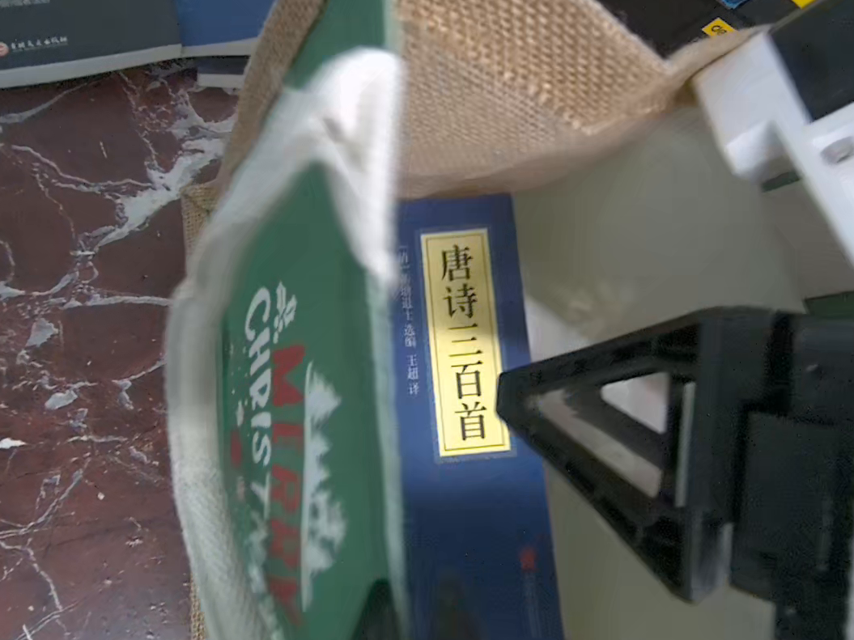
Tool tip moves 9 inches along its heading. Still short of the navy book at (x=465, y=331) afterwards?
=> nope
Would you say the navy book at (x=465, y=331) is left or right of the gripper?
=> right
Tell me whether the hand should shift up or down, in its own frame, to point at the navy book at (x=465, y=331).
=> down
